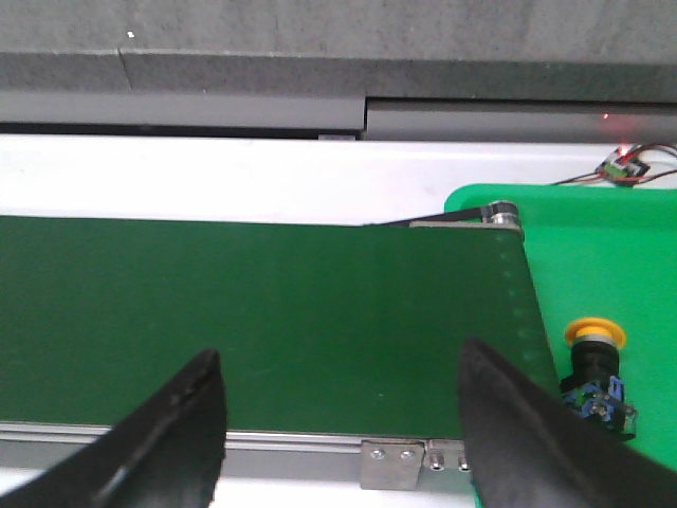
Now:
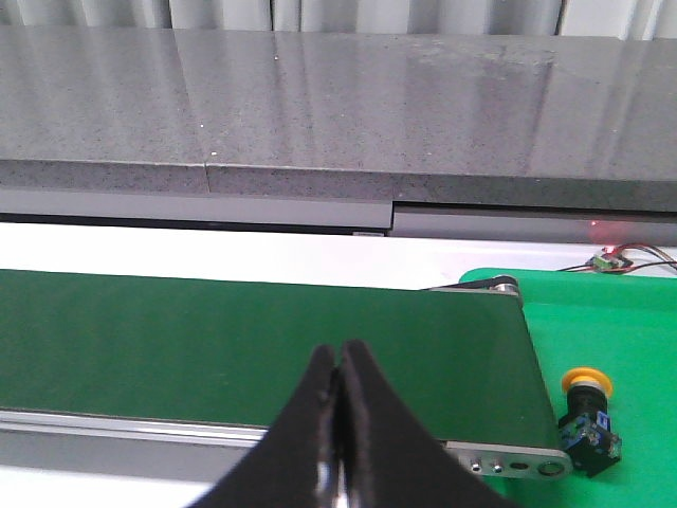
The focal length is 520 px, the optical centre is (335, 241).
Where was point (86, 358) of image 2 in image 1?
out of view
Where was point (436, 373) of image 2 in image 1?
[416, 342]
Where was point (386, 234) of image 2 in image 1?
[358, 137]
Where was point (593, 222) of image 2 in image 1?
[607, 115]
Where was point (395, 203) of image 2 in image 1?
[368, 99]
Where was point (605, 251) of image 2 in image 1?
[619, 153]
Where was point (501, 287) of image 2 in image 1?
[499, 218]
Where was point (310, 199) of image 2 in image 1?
[261, 95]
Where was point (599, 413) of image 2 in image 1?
[611, 378]
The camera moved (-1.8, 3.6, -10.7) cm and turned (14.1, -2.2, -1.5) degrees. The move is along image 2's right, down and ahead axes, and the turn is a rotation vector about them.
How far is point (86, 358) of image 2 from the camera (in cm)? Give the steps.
In image 1: out of view, so can't triangulate
Depth ≈ 39.8 cm
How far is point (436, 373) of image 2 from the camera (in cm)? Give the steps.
In image 1: (416, 342)
Lens distortion: small
Corrected for the turn = (416, 342) rotated by (-14.1, 2.2, 1.5) degrees = (440, 488)
Parallax in y = 488 - 373 = 115 px
Pixels from centre = 488 - 241 = 247 px
Depth = (focal length × move down - pixels from centre × move ahead) / parallax = (520 × 3.6 - 247 × (-10.7)) / 115 = (1872 - (-2642.9)) / 115 = 4514.9 / 115 = 39.3 cm
